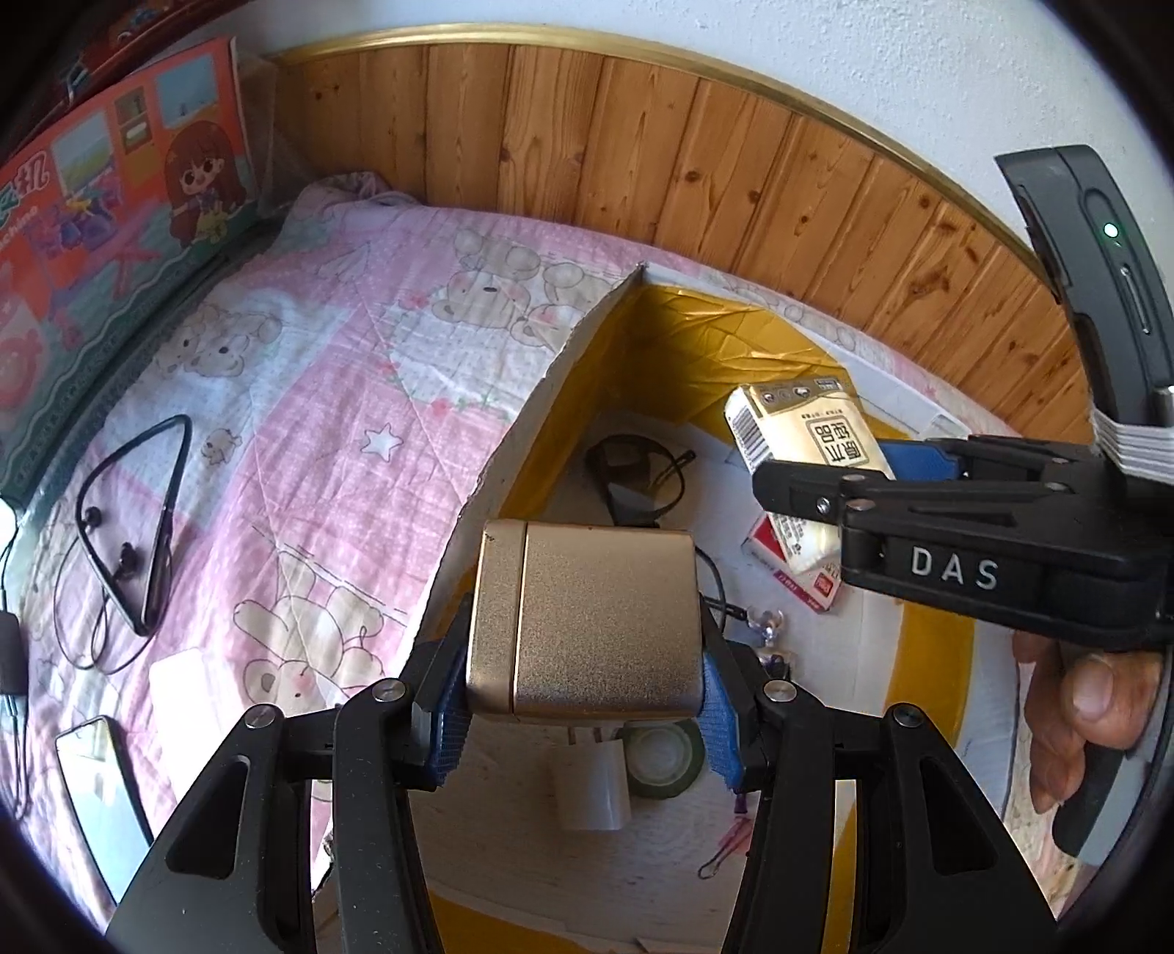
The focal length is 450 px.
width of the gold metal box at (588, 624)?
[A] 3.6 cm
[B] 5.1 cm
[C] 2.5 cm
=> [B]
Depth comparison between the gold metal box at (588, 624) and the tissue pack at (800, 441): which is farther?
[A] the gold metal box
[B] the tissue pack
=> [B]
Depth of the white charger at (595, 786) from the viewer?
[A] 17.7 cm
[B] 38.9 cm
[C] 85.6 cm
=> [A]
